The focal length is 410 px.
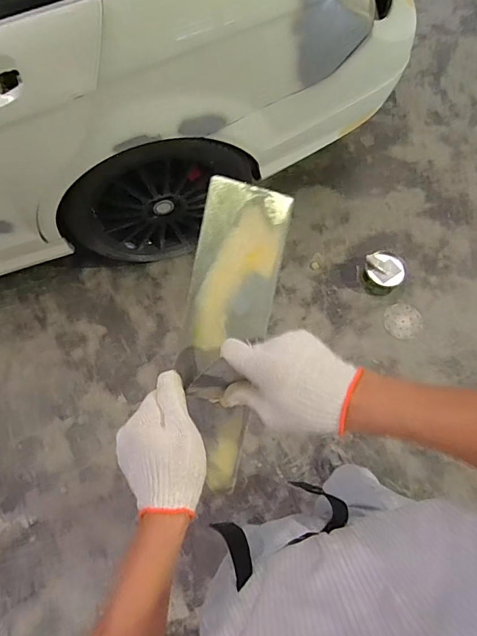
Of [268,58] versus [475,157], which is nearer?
[268,58]

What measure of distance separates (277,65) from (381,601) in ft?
3.748

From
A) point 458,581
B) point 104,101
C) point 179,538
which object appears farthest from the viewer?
point 104,101

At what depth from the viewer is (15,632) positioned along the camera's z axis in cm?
128.2

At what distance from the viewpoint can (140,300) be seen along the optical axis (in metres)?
1.602

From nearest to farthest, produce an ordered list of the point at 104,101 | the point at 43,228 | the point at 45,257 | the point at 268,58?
the point at 104,101 < the point at 268,58 < the point at 43,228 < the point at 45,257

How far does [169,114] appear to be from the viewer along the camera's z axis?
103.3 cm

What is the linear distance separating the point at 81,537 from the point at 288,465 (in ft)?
2.373

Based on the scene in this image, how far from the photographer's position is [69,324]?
1.580 meters

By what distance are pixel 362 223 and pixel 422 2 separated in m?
1.323

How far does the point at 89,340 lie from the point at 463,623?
4.838 ft

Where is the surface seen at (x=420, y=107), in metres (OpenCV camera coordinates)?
(0.832, -0.974, 1.855)

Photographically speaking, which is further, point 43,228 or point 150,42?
point 43,228

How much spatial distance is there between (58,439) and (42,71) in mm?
1161

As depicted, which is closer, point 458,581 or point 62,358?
point 458,581

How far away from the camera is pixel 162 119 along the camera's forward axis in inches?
40.78

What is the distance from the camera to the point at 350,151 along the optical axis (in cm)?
181.5

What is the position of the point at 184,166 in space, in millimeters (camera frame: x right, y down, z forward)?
(-179, -496, 1286)

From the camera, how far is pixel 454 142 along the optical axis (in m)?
1.808

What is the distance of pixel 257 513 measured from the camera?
1359mm

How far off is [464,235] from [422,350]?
515 mm

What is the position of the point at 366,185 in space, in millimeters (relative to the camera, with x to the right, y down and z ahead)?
(533, -560, 1701)

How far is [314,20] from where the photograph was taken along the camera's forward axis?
99.0cm
